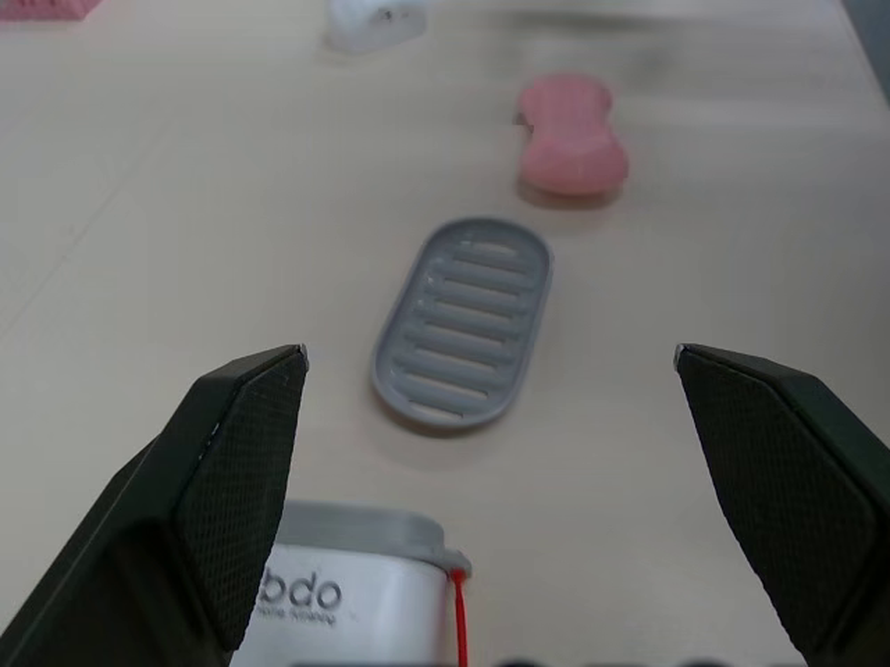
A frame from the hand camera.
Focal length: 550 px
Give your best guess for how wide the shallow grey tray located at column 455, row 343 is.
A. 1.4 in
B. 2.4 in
B.
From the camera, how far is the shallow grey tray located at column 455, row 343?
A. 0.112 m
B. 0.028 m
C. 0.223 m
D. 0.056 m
C.
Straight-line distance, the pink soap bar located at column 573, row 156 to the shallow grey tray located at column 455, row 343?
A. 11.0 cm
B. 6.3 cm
A.
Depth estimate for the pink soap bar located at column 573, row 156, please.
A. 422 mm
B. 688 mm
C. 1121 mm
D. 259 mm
D.
